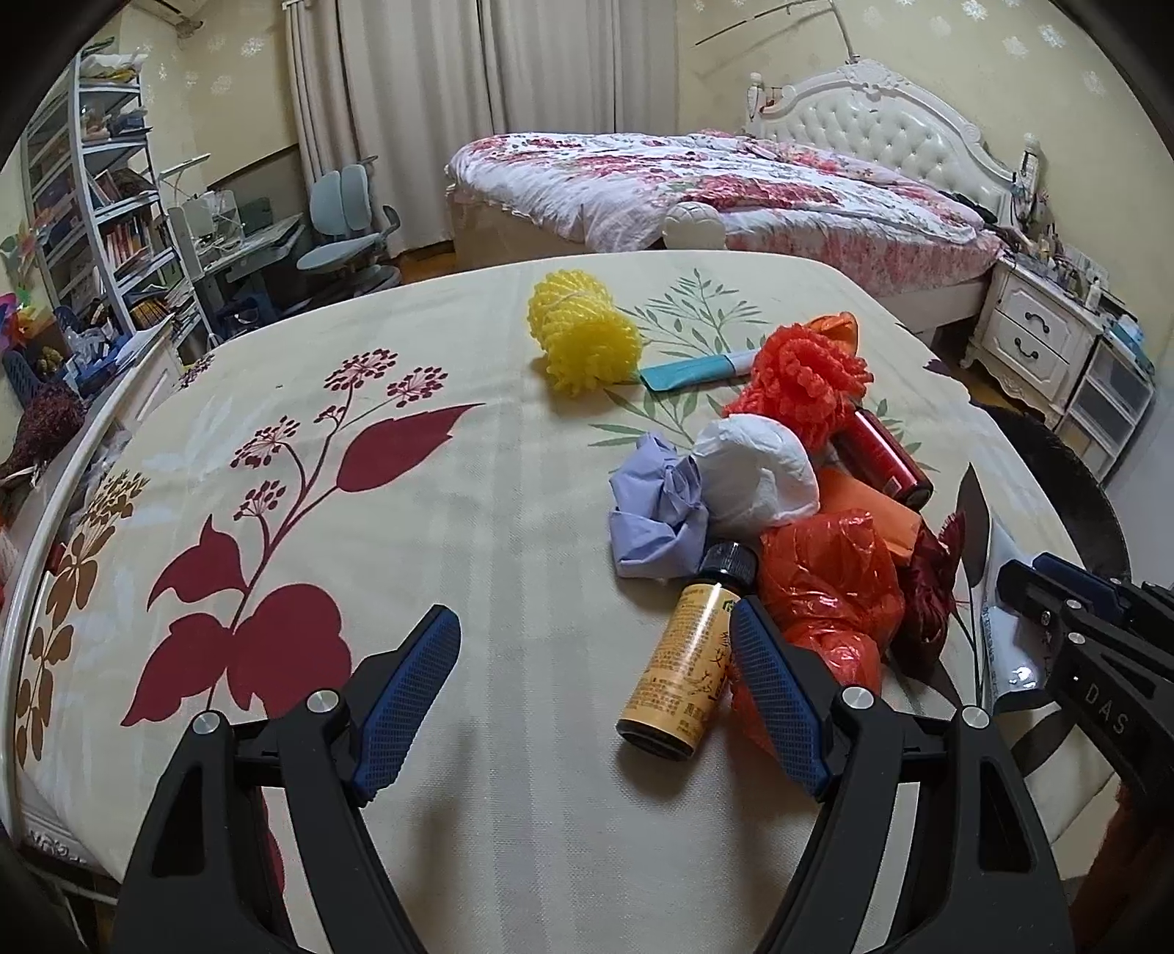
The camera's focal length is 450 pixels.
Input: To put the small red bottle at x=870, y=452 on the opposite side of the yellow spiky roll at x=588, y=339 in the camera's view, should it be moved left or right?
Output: left
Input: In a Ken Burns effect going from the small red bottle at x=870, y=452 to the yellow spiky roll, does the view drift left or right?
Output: left
